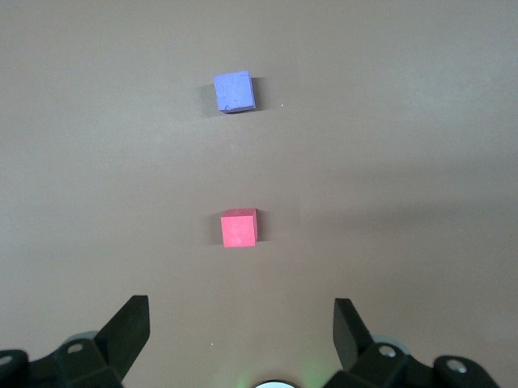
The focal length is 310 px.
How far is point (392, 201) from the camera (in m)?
0.611
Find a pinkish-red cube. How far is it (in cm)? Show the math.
Position in the image: (238, 221)
Edge pixels: (222, 228), (257, 226)
Size in the image = sqrt((257 - 222)^2 + (228 - 226)^2) = 35 px
Real size ≈ 6.5 cm
Distance from the camera = focal length * real size / size in the image = 310 * 6.5 / 35 = 57.6 cm
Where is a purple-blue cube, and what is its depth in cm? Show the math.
Position in the image: (235, 92)
Edge pixels: (231, 73), (237, 111)
Size in the image = sqrt((237 - 231)^2 + (111 - 73)^2) = 38 px
Real size ≈ 6.4 cm
Distance from the camera = focal length * real size / size in the image = 310 * 6.4 / 38 = 52.2 cm
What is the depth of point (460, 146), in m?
0.585
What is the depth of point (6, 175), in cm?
64.4
